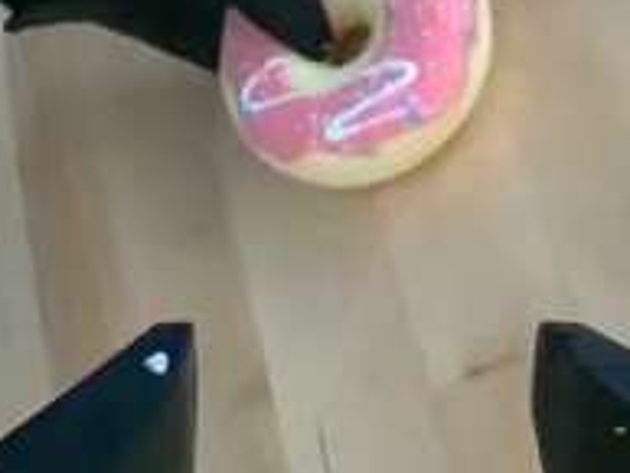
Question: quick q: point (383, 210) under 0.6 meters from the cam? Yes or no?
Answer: yes

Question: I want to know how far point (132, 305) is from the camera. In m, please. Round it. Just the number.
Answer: 0.34

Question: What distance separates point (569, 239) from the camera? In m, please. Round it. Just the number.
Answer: 0.28

